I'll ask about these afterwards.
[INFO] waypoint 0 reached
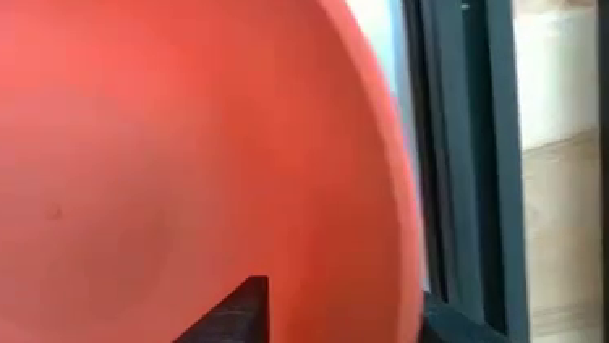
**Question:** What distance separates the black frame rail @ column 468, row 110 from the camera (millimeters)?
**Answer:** It's roughly 158 mm from the lens.

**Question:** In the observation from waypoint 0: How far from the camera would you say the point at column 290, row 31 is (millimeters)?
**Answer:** Looks like 86 mm.

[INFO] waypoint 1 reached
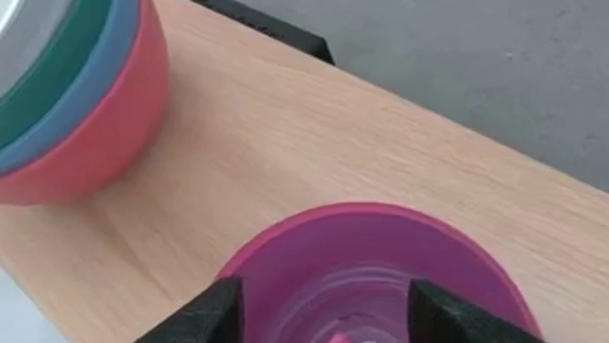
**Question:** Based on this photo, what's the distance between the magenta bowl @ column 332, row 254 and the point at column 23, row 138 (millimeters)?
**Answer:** They're about 134 mm apart.

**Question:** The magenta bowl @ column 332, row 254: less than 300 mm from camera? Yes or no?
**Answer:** Yes.

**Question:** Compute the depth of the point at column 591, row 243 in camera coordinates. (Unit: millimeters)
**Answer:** Looks like 219 mm.

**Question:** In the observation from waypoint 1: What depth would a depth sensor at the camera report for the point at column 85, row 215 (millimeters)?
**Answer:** About 309 mm from the camera.

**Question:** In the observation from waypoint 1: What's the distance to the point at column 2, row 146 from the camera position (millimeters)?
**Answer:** Somewhere near 207 mm.

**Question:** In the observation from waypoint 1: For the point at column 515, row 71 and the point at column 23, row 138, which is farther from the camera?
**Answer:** That's the point at column 515, row 71.

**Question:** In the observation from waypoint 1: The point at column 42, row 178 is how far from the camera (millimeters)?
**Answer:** I'd estimate 233 mm.

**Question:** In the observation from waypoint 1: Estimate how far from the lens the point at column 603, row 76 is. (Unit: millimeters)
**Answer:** That's 1258 mm.

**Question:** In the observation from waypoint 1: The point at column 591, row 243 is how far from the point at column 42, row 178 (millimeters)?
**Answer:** Around 240 mm, point to point.

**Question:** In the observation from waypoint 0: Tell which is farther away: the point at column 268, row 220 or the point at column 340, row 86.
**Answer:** The point at column 268, row 220, it's more distant.

